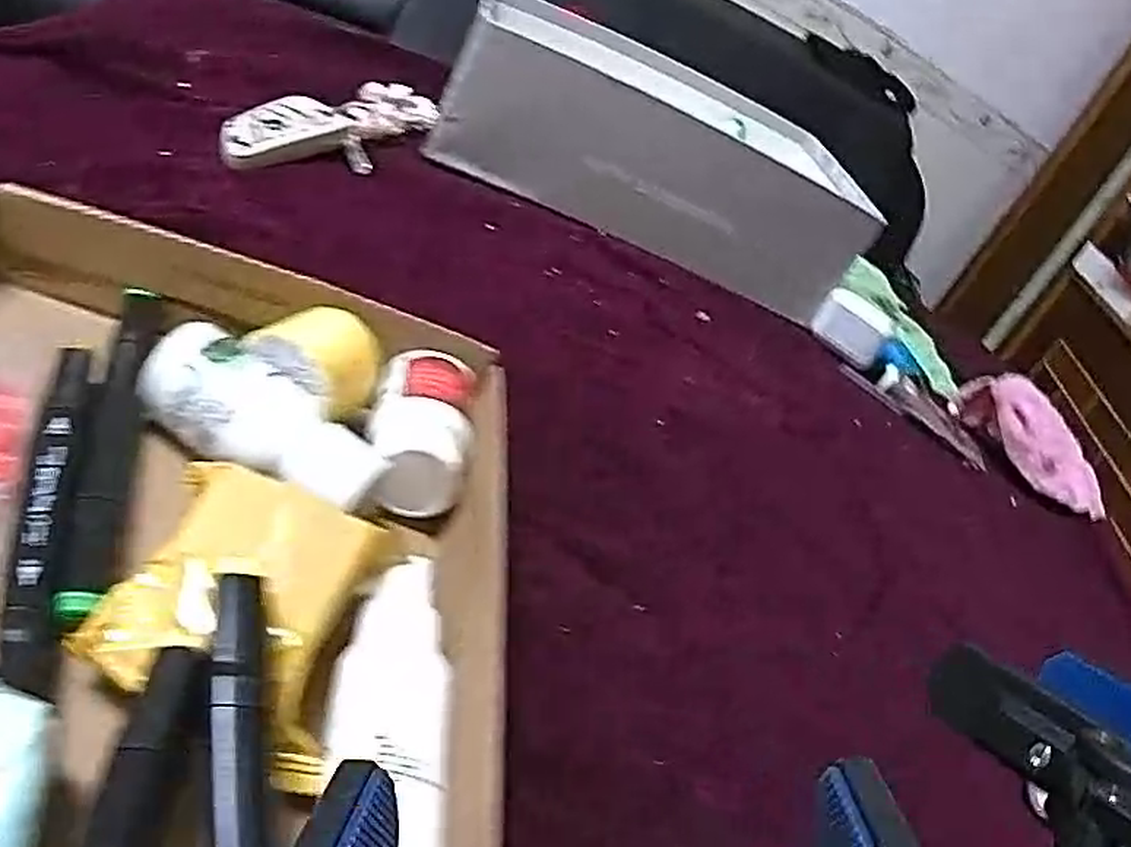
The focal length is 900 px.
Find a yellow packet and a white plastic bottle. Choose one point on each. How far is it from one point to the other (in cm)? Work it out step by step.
Yellow packet: at (288, 538), depth ≈ 21.2 cm
White plastic bottle: at (386, 703), depth ≈ 20.6 cm
Offset in the image plane ≈ 4.7 cm
Depth offset = 21.2 - 20.6 = 0.6 cm
Straight-line distance = √(offset in the image plane² + depth offset²) = √(4.7² + 0.6²) = 4.7 cm
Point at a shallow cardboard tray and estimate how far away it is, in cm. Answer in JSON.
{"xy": [21, 262], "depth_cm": 26.1}
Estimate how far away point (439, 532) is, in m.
0.287
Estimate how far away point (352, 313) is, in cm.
29.1
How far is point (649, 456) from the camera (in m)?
0.395
